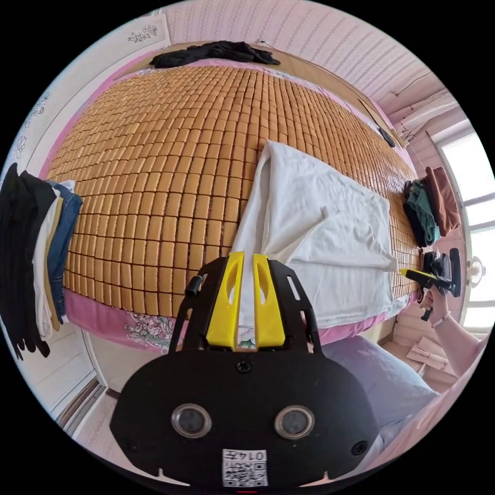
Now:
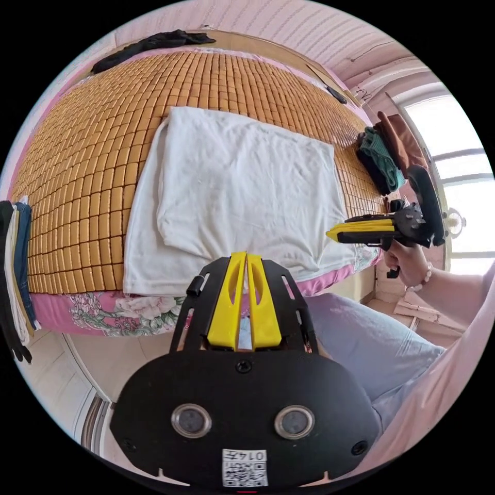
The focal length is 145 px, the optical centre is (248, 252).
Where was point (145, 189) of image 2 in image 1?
[250, 227]
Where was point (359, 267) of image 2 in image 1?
[391, 314]
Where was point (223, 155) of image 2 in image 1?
[317, 207]
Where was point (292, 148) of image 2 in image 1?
[360, 202]
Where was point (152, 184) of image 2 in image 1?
[257, 223]
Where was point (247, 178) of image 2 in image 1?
[332, 233]
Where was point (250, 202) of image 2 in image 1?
[332, 255]
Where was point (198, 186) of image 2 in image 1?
[297, 235]
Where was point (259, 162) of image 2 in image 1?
[340, 218]
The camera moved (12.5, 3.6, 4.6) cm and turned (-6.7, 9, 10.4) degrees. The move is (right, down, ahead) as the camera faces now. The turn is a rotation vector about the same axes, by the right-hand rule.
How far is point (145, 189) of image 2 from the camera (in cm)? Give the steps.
In image 1: (250, 227)
Lens distortion: too large to triangulate
Depth ≈ 19.1 cm
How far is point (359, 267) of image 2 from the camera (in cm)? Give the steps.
In image 1: (391, 314)
Lens distortion: too large to triangulate
Depth ≈ 42.3 cm
